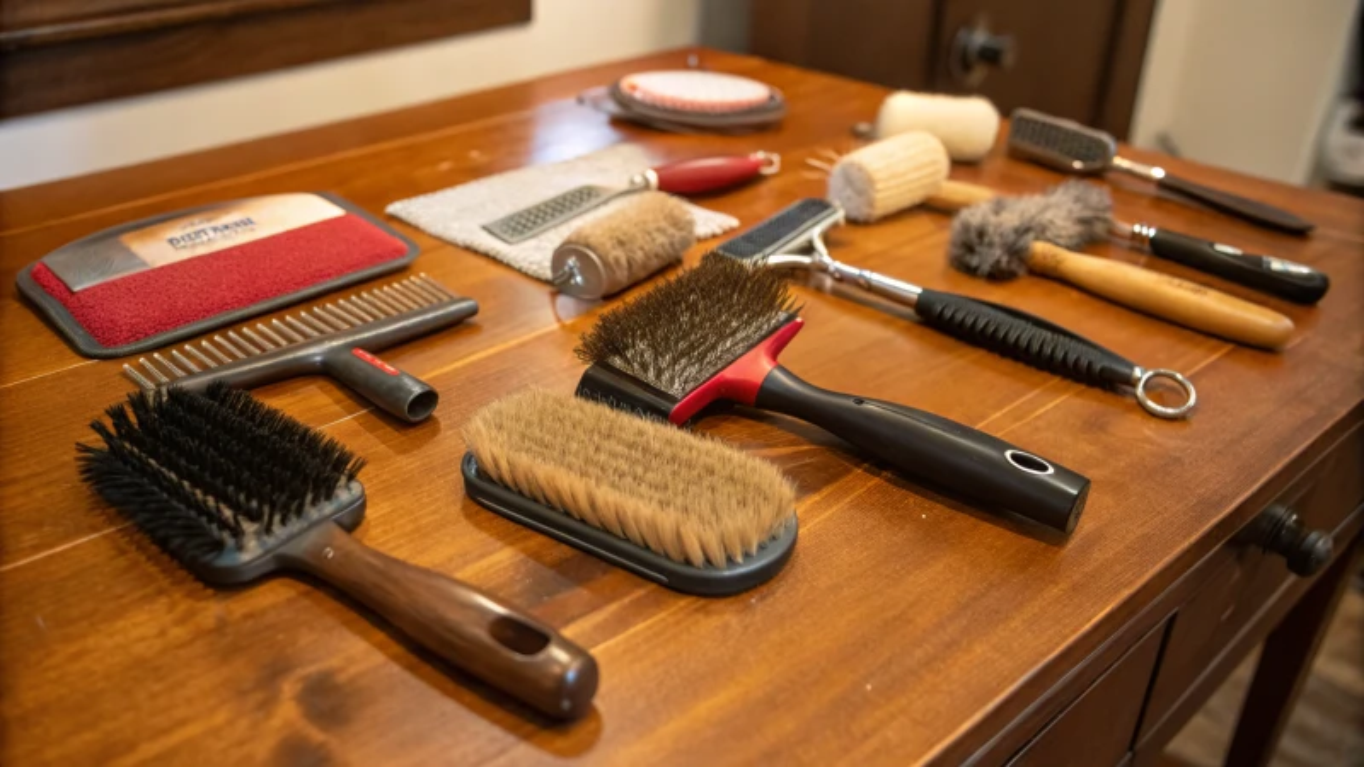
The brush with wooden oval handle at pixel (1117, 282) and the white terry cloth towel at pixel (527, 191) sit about 321 millimeters from each other.
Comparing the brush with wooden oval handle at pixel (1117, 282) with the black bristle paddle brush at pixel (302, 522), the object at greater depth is the brush with wooden oval handle.
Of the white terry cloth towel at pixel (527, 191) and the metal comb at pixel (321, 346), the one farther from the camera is the white terry cloth towel.
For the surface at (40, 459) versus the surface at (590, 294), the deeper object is the surface at (590, 294).
